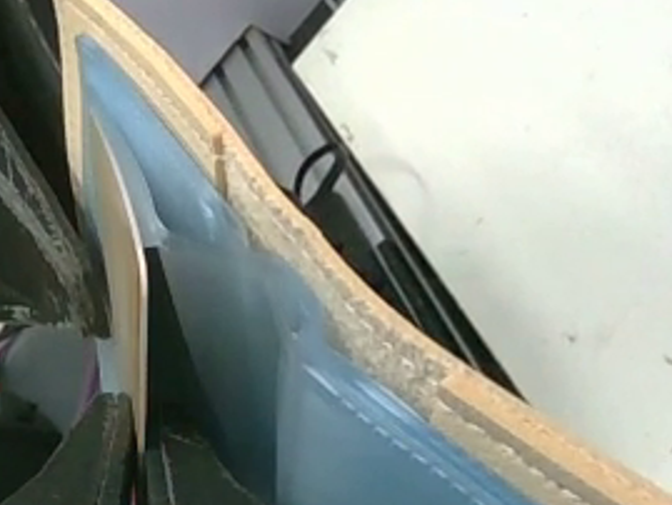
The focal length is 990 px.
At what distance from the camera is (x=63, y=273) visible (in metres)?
0.167

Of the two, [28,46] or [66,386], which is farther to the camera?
[66,386]

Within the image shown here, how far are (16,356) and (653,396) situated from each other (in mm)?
571

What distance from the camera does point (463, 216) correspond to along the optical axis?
0.572 metres

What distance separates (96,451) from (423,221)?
1.601 ft

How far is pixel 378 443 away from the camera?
109 millimetres

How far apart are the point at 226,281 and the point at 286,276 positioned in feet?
0.038

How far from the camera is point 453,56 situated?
0.620 m

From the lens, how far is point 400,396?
109mm

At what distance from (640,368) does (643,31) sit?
17.7cm

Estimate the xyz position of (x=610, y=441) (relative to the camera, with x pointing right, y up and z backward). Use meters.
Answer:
(0.122, -0.086, -0.470)

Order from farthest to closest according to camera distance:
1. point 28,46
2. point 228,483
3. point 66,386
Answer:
point 66,386, point 28,46, point 228,483

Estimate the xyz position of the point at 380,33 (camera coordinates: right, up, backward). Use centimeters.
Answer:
(2.7, 14.4, -67.1)

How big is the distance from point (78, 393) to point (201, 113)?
66.9cm

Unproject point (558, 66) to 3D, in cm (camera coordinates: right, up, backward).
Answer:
(11.7, 10.0, -56.5)

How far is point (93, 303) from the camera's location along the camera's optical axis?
162 millimetres

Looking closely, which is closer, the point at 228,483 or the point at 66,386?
the point at 228,483

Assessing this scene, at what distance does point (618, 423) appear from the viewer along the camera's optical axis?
0.471 metres

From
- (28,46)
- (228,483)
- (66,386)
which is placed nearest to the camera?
(228,483)

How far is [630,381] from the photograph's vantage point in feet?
1.558

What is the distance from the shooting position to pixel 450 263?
1.857ft

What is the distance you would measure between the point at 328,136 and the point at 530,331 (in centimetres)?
21.9
